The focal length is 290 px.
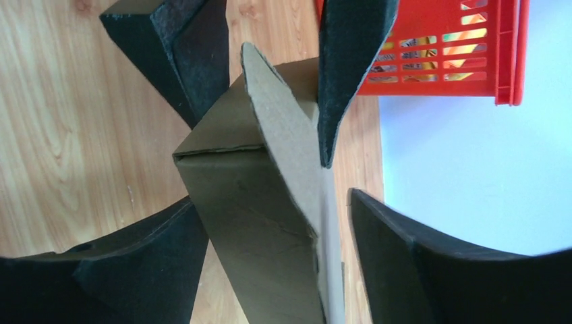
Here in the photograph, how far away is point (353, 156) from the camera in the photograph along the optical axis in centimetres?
55.2

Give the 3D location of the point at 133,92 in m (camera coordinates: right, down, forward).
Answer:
(-0.111, -0.051, 0.215)

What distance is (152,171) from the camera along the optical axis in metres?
0.23

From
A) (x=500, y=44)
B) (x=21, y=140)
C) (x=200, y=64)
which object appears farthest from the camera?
(x=500, y=44)

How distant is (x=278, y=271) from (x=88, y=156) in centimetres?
15.4

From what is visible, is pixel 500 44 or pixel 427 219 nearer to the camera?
pixel 500 44

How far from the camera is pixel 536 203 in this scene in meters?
0.57

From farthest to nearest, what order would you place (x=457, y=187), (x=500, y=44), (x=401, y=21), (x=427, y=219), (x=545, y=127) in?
1. (x=427, y=219)
2. (x=457, y=187)
3. (x=545, y=127)
4. (x=401, y=21)
5. (x=500, y=44)

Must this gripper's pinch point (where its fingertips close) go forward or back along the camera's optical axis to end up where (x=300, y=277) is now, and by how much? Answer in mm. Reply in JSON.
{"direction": "back", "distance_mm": 33}

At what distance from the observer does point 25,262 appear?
4.3 cm

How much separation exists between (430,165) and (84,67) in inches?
26.41

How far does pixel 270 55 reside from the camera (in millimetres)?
345

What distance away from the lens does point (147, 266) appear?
7.8 centimetres

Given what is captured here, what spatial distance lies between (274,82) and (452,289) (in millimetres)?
65

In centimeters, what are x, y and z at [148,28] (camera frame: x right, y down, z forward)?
(-4.6, -4.5, 9.9)

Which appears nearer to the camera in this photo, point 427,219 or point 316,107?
point 316,107

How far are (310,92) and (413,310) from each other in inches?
3.27

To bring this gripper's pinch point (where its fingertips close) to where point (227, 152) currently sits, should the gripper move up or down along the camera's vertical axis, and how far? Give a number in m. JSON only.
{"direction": "up", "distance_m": 0.020}

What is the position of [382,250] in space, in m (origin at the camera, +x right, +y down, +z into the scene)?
(0.035, 0.032, 0.101)

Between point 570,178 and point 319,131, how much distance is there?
662mm

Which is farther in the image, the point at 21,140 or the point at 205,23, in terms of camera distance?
the point at 21,140

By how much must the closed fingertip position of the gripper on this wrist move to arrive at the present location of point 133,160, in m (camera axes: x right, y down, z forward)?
(-0.106, -0.018, 0.066)

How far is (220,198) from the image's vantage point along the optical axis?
10.5 centimetres

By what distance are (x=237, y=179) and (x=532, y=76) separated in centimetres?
66.4

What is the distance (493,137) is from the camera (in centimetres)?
58.3

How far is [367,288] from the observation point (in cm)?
12.0

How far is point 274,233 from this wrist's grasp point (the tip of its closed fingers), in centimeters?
4.4
